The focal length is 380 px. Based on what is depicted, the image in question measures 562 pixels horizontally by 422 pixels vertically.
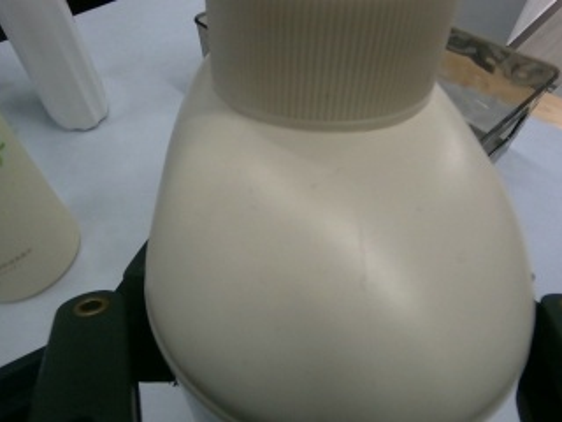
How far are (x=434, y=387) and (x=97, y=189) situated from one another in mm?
318

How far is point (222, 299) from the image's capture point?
0.191ft

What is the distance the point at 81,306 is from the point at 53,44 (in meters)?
0.308

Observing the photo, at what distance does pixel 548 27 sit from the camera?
1.746 metres

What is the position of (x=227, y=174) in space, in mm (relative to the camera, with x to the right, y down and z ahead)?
(-9, -6, 63)

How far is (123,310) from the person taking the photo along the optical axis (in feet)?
0.238

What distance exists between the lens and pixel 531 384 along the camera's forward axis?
74 millimetres

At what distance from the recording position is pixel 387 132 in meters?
0.065

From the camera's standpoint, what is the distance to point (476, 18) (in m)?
1.535

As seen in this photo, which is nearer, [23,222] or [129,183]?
[23,222]

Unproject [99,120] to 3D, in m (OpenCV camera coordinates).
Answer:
(-0.175, -0.087, 0.362)

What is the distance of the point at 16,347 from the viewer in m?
0.235

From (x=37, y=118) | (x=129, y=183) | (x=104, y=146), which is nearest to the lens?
(x=129, y=183)

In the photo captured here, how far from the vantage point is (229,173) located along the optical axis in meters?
0.063

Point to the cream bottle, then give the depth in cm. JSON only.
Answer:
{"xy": [341, 282], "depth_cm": 5.5}

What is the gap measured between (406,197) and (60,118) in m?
0.374

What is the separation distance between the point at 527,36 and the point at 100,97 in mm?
1917

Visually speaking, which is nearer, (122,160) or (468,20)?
(122,160)
